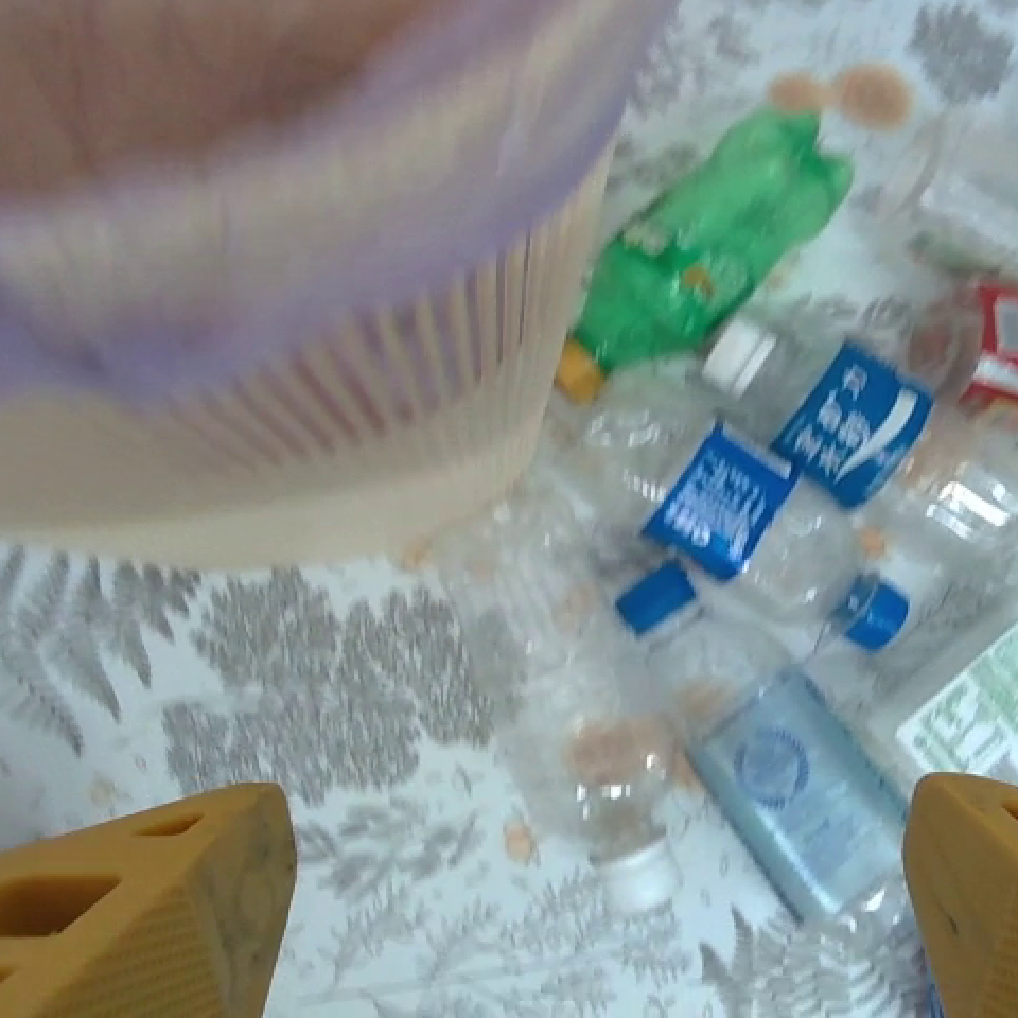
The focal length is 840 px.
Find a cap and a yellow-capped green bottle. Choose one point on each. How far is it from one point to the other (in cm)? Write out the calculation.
Cap: pixel (745, 344), depth ≈ 35.6 cm
Yellow-capped green bottle: pixel (698, 253), depth ≈ 35.0 cm
Offset across the image ≈ 4.3 cm
Depth offset = 35.6 - 35.0 = 0.6 cm
Total distance = √(offset across the image² + depth offset²) = √(4.3² + 0.6²) = 4.3 cm
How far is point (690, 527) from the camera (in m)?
0.330
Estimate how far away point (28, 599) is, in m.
0.358
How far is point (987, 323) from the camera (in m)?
0.348
